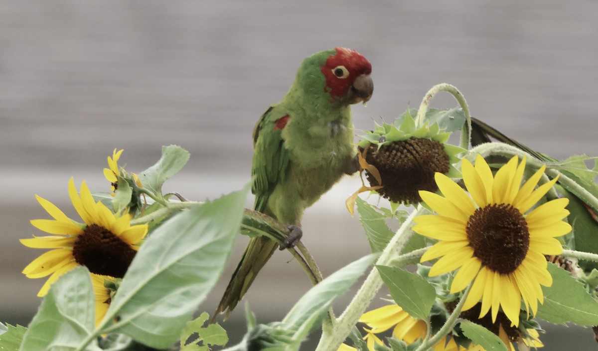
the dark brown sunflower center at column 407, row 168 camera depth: 82.6 cm.
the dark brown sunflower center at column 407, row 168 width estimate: 7.8 cm.
